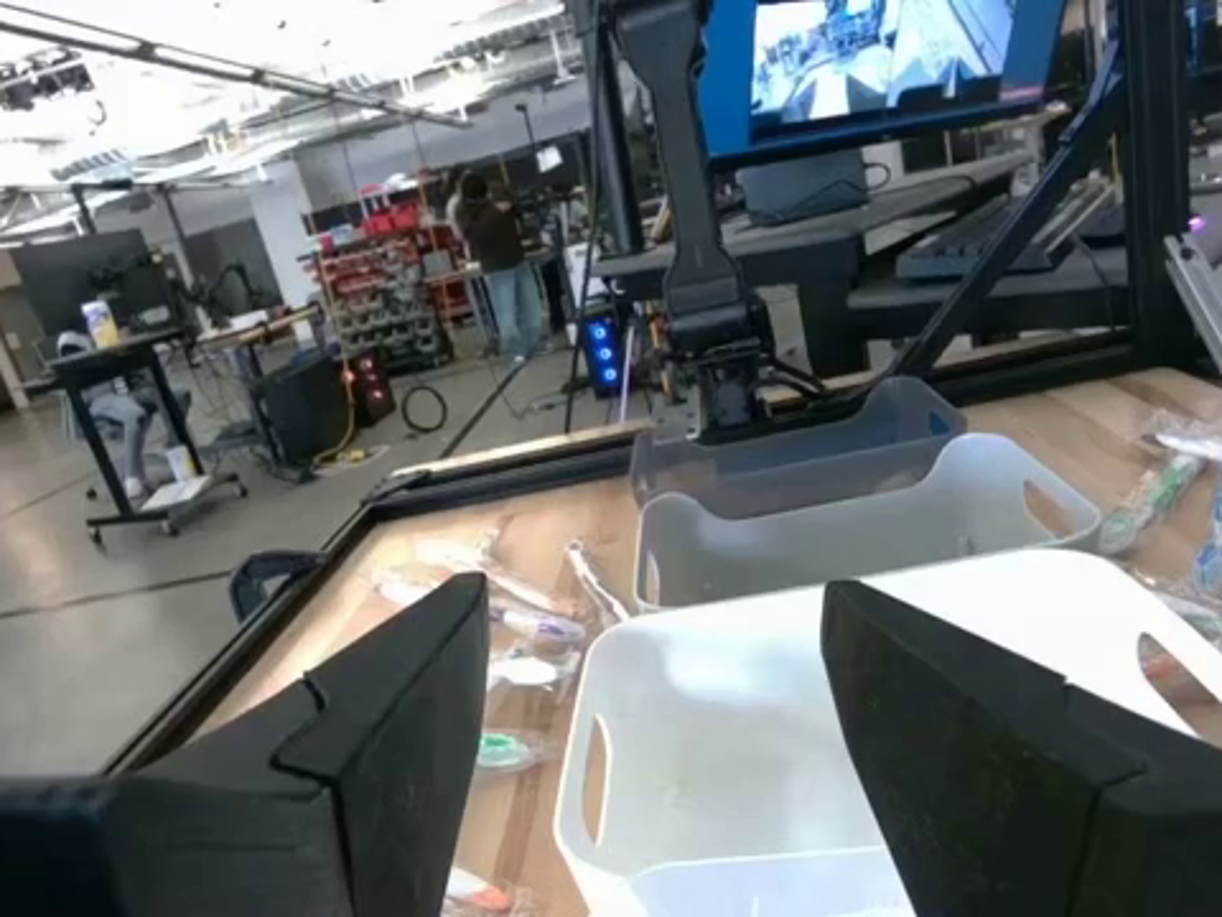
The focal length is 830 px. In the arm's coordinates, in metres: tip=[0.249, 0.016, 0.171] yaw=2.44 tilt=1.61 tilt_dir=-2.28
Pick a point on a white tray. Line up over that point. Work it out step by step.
White tray: pixel (780, 742)
Going straight down, the gripper lands: below the picture
Error right in the picture ≈ 0.029 m
Error up in the picture ≈ 0.191 m
Picture right, in the arm's axes = (cos(yaw), sin(yaw)) = (cos(2.44), sin(2.44)) = (-0.764, 0.645)
Picture up, in the arm's axes = (-sin(yaw), cos(yaw)) = (-0.645, -0.764)
Move = error right × picture right + error up × picture up = 0.029 × (-0.764, 0.645) + 0.191 × (-0.645, -0.764) = (-0.145, -0.127) m
Goal = tip + move = (0.249, 0.016) + (-0.145, -0.127) = (0.104, -0.111) m
Length of the move = √((-0.145)² + (-0.127)²) = 0.193 m
Lined up to begin with (within 0.02 m)? 0.193 ≥ 0.02, so no
